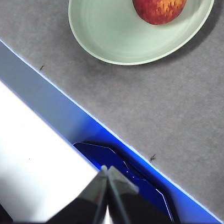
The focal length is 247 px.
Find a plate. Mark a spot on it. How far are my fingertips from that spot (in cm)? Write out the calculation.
Where the fingertips would meet: pixel (108, 174), depth: about 13.4 cm
Plate: pixel (120, 34), depth: about 36.1 cm
Forward = object depth - fingertip depth = 36.1 - 13.4 = 22.7 cm
Right of the fingertips: about 1.8 cm
Down from the fingertips: about -16.0 cm
Distance = sqrt(forward^2 + right^2 + down^2) = sqrt(22.7^2 + 1.8^2 + (-16.0)^2) = 27.8 cm
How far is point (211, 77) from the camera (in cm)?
31.3
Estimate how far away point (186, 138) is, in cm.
30.5
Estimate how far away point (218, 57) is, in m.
0.315
